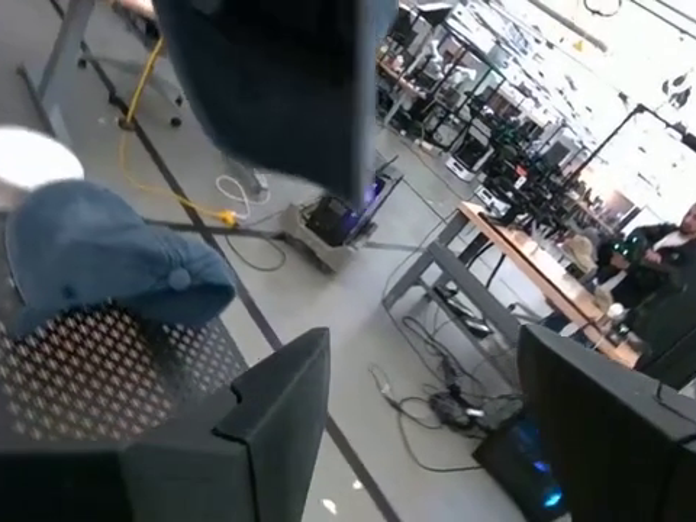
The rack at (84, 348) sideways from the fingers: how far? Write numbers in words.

left by twenty-five centimetres

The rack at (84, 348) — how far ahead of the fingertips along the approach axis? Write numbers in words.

twenty-four centimetres

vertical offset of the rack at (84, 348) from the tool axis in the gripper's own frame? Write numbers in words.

down by fifteen centimetres

